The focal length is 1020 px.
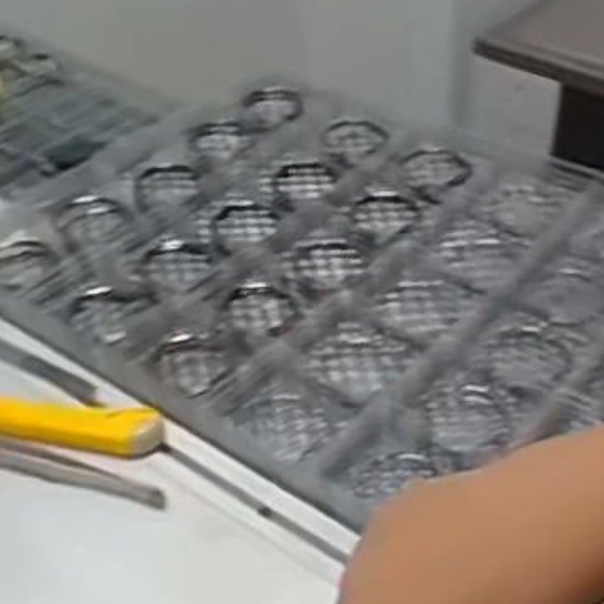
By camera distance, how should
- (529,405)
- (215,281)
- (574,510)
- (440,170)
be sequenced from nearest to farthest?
(574,510) < (529,405) < (215,281) < (440,170)

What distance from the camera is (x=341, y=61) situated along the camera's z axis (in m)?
1.687

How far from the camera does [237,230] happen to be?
65.7 centimetres

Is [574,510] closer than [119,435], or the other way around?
[574,510]

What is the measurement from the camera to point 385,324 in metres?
0.565

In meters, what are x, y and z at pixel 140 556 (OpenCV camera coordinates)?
(-0.069, 0.108, 0.442)

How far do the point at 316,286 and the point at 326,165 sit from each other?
12.3 centimetres

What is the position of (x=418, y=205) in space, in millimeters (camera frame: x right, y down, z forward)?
(75, -62, 652)

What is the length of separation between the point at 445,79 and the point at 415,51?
0.068 m

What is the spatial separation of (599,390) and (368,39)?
1.224 meters

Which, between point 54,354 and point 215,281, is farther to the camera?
point 215,281

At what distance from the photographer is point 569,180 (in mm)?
633

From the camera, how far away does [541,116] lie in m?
1.498

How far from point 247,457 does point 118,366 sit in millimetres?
97

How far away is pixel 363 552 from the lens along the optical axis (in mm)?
354

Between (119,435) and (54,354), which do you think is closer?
(119,435)

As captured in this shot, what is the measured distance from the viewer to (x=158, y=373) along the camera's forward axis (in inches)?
21.78

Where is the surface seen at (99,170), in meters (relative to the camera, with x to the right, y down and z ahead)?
(-0.130, -0.085, 0.674)

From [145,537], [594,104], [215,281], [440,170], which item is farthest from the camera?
[594,104]

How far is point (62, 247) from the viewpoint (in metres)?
0.628

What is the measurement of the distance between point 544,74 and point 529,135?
0.091 meters

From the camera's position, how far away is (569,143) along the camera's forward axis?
59.88 inches

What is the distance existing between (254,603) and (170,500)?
69 millimetres
